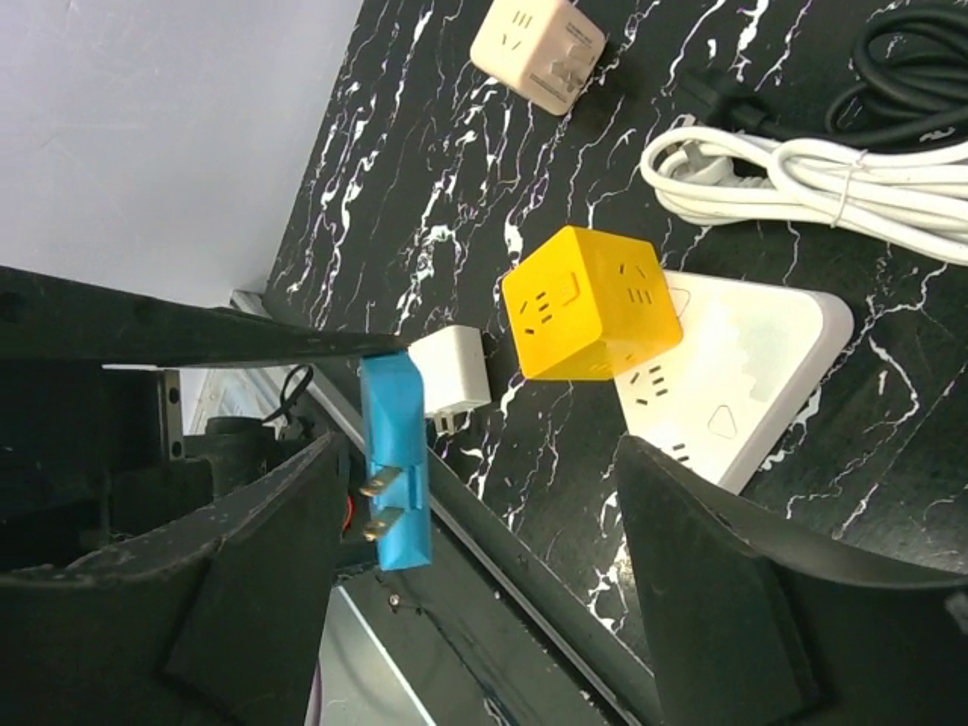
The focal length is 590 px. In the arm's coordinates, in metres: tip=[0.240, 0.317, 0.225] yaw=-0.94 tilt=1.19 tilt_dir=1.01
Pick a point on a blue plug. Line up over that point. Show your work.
Blue plug: at (390, 384)
Spot straight below the gripper: (738, 454)
Error right in the picture ≈ -0.039 m
Error up in the picture ≈ 0.020 m
Picture right, in the arm's axes = (cos(yaw), sin(yaw)) = (cos(-0.94), sin(-0.94)) = (0.590, -0.808)
Picture up, in the arm's axes = (-sin(yaw), cos(yaw)) = (0.808, 0.590)
Move = error right * picture right + error up * picture up = -0.039 * (0.590, -0.808) + 0.020 * (0.808, 0.590) = (-0.007, 0.043) m
Target = tip + move = (0.240, 0.317) + (-0.007, 0.043) = (0.233, 0.360) m
Length of the move = sqrt((-0.007)^2 + 0.043^2) = 0.044 m
Lined up before moving (within 0.02 m)? 0.044 >= 0.02, so no
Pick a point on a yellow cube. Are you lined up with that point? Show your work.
Yellow cube: at (590, 303)
Spot straight below the gripper: (738, 454)
Error right in the picture ≈ -0.038 m
Error up in the picture ≈ 0.068 m
Picture right, in the arm's axes = (cos(yaw), sin(yaw)) = (cos(-0.94), sin(-0.94)) = (0.590, -0.808)
Picture up, in the arm's axes = (-sin(yaw), cos(yaw)) = (0.808, 0.590)
Move = error right * picture right + error up * picture up = -0.038 * (0.590, -0.808) + 0.068 * (0.808, 0.590) = (0.033, 0.071) m
Target = tip + move = (0.240, 0.317) + (0.033, 0.071) = (0.273, 0.388) m
Length of the move = sqrt(0.033^2 + 0.071^2) = 0.078 m
Lined up (within 0.02 m)? 0.078 >= 0.02, so no
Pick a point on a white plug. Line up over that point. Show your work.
White plug: at (448, 356)
Spot straight below the gripper: (738, 454)
Error right in the picture ≈ -0.198 m
Error up in the picture ≈ 0.074 m
Picture right, in the arm's axes = (cos(yaw), sin(yaw)) = (cos(-0.94), sin(-0.94)) = (0.590, -0.808)
Picture up, in the arm's axes = (-sin(yaw), cos(yaw)) = (0.808, 0.590)
Move = error right * picture right + error up * picture up = -0.198 * (0.590, -0.808) + 0.074 * (0.808, 0.590) = (-0.057, 0.204) m
Target = tip + move = (0.240, 0.317) + (-0.057, 0.204) = (0.183, 0.521) m
Length of the move = sqrt((-0.057)^2 + 0.204^2) = 0.212 m
Lined up before moving (within 0.02 m)? 0.212 >= 0.02, so no
